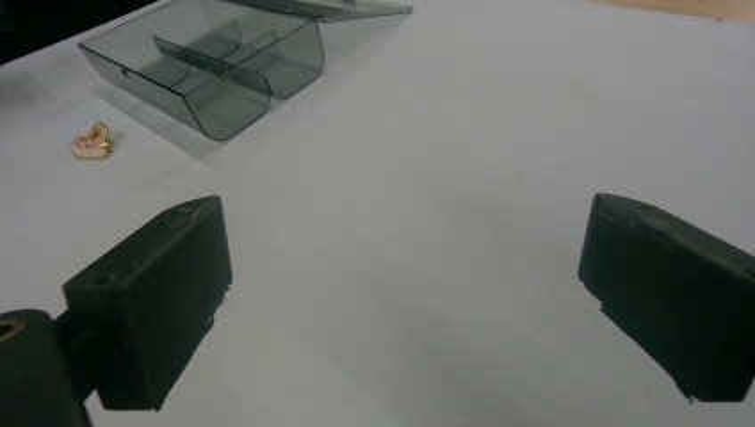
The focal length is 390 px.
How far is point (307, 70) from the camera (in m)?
0.311
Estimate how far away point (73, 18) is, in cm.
49.3
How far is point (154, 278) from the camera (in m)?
0.066
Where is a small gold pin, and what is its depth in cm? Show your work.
Position in the image: (93, 146)
Edge pixels: (78, 157), (108, 134)
Size in pixels = √((108 − 78)² + (157 − 134)²) = 38 px
Physical size ≈ 2.9 cm
Depth = focal length × physical size ÷ size in pixels = 390 × 2.9 ÷ 38 = 29.8 cm
